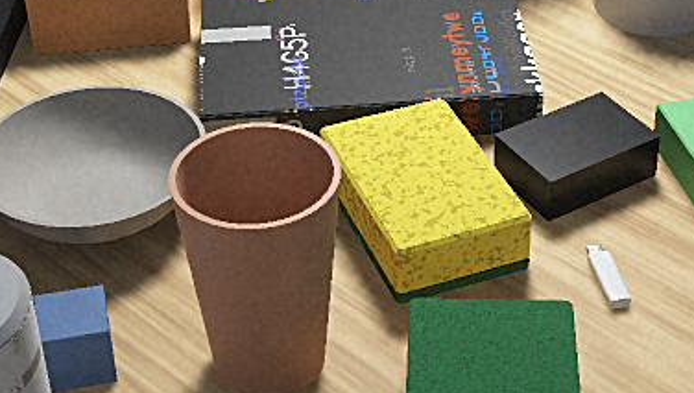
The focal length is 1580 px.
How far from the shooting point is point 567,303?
0.720m

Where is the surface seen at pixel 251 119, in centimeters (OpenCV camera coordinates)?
(-5.2, -4.2, 86.3)

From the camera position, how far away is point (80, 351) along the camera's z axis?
2.373 ft

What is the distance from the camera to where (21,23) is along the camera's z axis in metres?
0.976

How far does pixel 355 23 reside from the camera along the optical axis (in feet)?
3.046

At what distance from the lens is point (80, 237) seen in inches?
30.87

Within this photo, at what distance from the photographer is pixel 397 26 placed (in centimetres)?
92.4

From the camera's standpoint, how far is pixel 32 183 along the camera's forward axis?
84.8cm

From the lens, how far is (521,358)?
2.276ft

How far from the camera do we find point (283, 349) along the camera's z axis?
2.318ft
